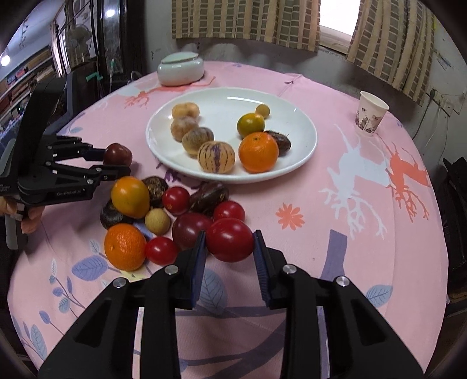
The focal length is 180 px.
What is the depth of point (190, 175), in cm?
17.9
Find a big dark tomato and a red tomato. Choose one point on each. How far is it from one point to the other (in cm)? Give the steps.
Big dark tomato: at (191, 229), depth: about 14.0 cm
Red tomato: at (231, 240), depth: about 11.1 cm
Difference across the image: about 3.2 cm
Depth difference = 14.0 - 11.1 = 2.9 cm
Distance = sqrt(difference across the image^2 + depth difference^2) = sqrt(3.2^2 + 2.9^2) = 4.3 cm
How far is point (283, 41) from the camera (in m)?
0.64
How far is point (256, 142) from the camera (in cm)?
19.0
